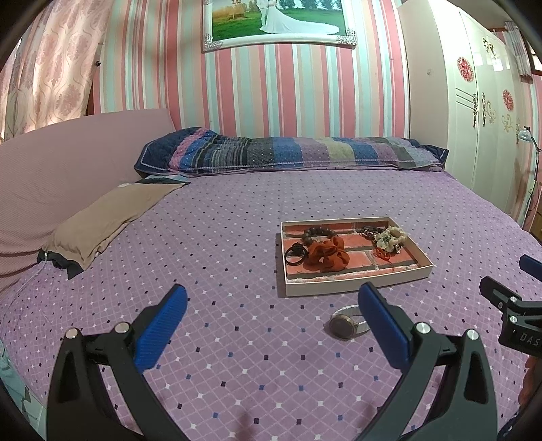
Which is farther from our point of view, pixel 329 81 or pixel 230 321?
pixel 329 81

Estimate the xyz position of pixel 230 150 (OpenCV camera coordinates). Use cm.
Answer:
(-25.2, -44.8, 123.8)

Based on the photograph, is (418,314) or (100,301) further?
(100,301)

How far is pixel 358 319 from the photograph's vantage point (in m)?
0.299

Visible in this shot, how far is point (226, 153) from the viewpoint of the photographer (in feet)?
4.013

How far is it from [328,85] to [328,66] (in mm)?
179

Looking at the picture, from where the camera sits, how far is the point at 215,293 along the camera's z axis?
1.245 feet

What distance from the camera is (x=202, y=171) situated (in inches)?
47.28

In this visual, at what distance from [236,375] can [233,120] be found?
1.835 meters

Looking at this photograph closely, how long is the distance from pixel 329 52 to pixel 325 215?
63.95 inches

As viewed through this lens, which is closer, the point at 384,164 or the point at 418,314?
the point at 418,314

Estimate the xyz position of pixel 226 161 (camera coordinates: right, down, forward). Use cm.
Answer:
(-27.0, -36.6, 119.6)

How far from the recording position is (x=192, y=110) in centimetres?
162.0

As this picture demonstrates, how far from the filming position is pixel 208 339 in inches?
11.22

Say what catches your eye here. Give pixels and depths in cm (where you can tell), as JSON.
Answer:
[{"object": "tan folded cloth", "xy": [108, 217], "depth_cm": 64.6}, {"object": "striped pillow", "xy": [291, 151], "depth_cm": 117.7}, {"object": "silver band", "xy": [345, 324]}, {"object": "dark bead bracelet", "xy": [316, 232]}, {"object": "cream scrunchie", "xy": [389, 237], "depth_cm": 46.4}, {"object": "white tray", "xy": [333, 286], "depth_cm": 35.5}]

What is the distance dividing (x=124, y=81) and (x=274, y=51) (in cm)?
125.4

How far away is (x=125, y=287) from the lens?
14.86 inches

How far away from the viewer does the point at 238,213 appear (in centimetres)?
70.8
